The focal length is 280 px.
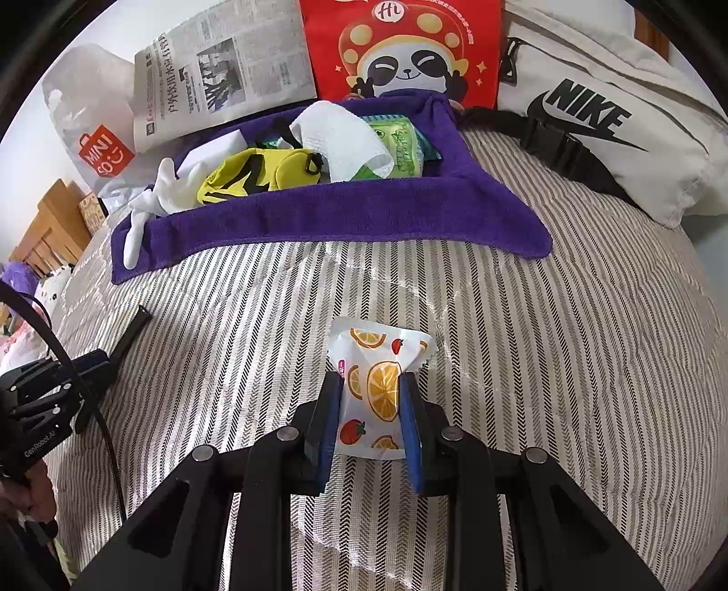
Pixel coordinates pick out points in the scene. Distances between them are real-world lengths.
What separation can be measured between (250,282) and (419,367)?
0.124m

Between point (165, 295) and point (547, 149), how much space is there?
388mm

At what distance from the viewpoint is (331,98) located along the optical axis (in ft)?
0.926

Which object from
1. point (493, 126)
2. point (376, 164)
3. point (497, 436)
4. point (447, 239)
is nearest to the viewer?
point (497, 436)

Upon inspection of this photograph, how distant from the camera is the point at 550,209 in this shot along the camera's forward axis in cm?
18.8

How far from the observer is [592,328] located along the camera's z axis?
130mm

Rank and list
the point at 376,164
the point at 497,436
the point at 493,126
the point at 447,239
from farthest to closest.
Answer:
the point at 493,126 → the point at 447,239 → the point at 376,164 → the point at 497,436

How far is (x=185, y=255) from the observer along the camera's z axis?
0.200 m

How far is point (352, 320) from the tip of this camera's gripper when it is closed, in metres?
0.035

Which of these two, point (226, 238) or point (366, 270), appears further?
point (226, 238)

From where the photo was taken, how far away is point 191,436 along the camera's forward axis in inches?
4.87

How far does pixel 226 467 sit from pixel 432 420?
0.069 meters

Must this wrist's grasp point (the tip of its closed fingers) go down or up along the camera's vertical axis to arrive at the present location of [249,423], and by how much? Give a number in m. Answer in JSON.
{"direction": "down", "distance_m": 0.023}

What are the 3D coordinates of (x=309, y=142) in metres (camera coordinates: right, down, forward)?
(-0.050, -0.139, 0.201)

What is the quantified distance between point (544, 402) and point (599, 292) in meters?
0.093

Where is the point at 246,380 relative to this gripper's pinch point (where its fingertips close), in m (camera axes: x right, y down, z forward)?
(-0.069, 0.003, 0.012)

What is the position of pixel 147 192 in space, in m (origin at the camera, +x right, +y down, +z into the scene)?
(-0.202, -0.106, 0.178)

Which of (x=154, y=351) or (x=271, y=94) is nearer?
(x=154, y=351)

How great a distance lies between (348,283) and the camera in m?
0.168

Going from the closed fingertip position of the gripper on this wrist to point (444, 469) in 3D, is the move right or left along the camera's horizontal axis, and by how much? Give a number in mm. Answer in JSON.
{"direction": "right", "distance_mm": 20}

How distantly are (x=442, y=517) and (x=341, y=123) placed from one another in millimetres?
244

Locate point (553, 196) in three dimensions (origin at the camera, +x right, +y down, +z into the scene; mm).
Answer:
(166, -101, 198)

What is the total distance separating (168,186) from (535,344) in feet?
1.020

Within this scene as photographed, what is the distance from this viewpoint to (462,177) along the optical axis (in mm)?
152

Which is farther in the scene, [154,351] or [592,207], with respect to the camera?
[592,207]

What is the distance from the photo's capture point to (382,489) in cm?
10.4

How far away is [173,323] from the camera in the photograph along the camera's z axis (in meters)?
0.170
